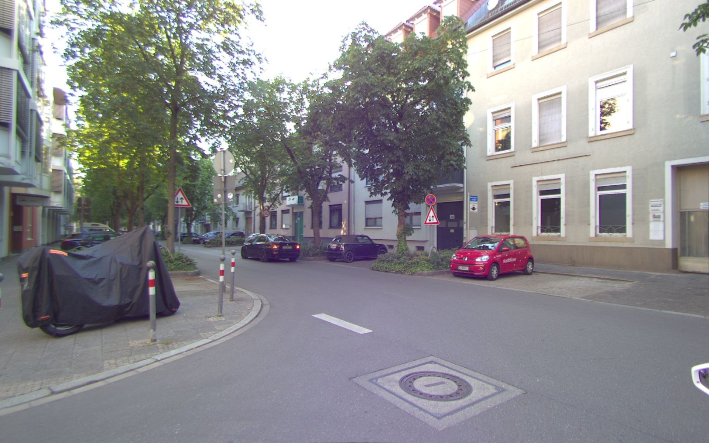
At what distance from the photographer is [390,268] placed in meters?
14.6

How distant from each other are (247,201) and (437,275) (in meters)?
39.1

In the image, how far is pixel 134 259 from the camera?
577 cm

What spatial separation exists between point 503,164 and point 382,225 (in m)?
9.61

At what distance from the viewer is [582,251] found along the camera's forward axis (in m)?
15.1

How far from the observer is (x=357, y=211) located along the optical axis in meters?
27.8

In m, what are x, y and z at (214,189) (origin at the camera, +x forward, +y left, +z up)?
(9.00, 3.54, 0.82)

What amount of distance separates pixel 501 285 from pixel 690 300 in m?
4.07

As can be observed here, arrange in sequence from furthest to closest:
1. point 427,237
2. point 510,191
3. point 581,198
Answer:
point 427,237
point 510,191
point 581,198

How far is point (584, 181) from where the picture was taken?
15.1m

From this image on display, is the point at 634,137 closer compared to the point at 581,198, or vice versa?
the point at 634,137

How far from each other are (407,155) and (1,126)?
13.9 m

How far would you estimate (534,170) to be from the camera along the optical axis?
1678 centimetres

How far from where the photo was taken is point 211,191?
8999mm

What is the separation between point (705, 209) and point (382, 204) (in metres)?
16.5

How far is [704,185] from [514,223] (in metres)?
6.78

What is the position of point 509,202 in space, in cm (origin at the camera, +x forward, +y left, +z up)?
(1778, -747, 103)

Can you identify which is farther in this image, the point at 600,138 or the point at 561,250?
the point at 561,250

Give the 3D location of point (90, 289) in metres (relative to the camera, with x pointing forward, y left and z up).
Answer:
(5.36, 3.94, -0.93)

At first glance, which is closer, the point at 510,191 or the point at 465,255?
the point at 465,255

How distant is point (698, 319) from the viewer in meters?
6.50

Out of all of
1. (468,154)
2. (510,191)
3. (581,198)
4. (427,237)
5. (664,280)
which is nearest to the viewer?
(664,280)

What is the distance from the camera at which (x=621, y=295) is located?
29.7ft
